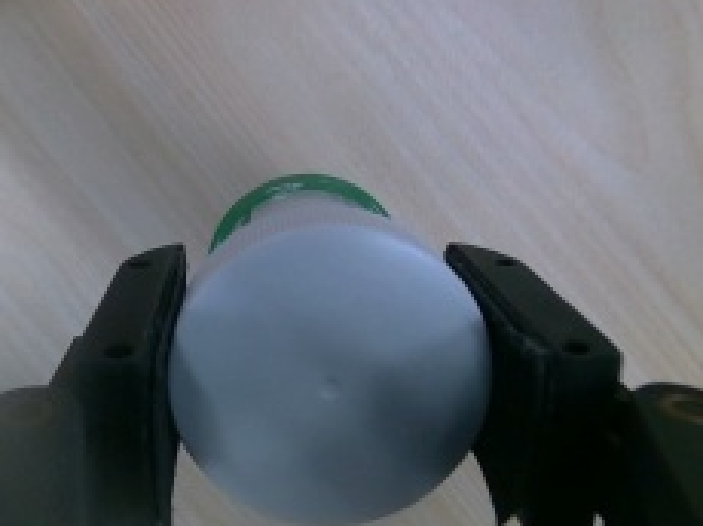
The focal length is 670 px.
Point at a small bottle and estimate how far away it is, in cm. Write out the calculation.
Position in the image: (331, 380)
Endpoints: (187, 292), (477, 430)
Span in the image = √((477 - 187)² + (430 - 292)²) = 321 px
Actual span ≈ 4.0 cm
Depth = focal length · actual span / span in the image = 670 · 4.0 / 321 = 8.3 cm
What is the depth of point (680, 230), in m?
0.191
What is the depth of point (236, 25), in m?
0.185
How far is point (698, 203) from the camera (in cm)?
18.9
